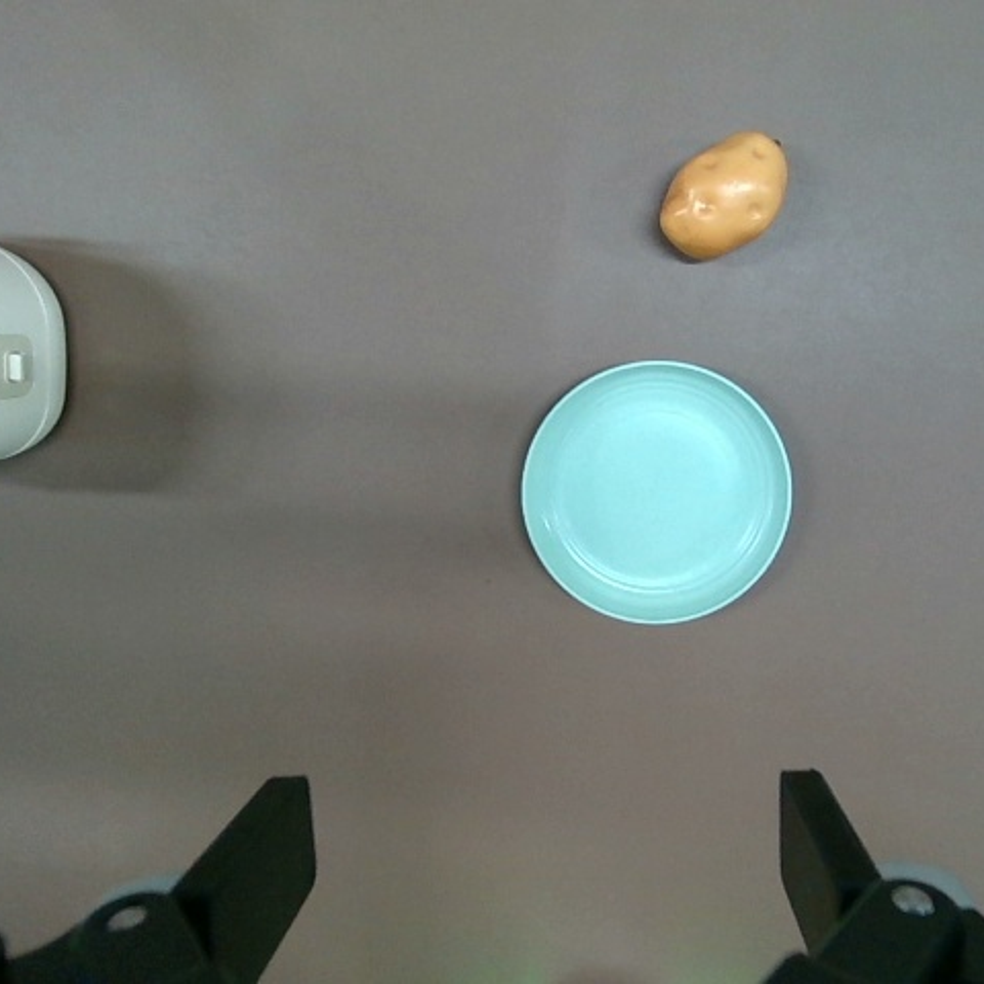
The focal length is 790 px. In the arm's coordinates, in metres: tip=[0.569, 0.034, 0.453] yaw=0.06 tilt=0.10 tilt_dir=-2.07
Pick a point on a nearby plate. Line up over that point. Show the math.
Nearby plate: pixel (659, 495)
Going straight down, the gripper lands at: (624, 439)
Offset right in the picture ~ 0.026 m
Offset up in the picture ~ -0.042 m
Picture right, in the arm's axes = (cos(yaw), sin(yaw)) = (cos(0.06), sin(0.06)) = (0.998, 0.060)
Picture up, in the arm's axes = (-sin(yaw), cos(yaw)) = (-0.060, 0.998)
Move = offset right * picture right + offset up * picture up = 0.026 * (0.998, 0.060) + (-0.042) * (-0.060, 0.998) = (0.028, -0.040) m
Target = tip + move = (0.569, 0.034) + (0.028, -0.040) = (0.597, -0.006) m
Distance to move = sqrt(0.028**2 + (-0.040)**2) = 0.049 m
Lined up before the move (within 0.02 m)? 0.049 >= 0.02, so no
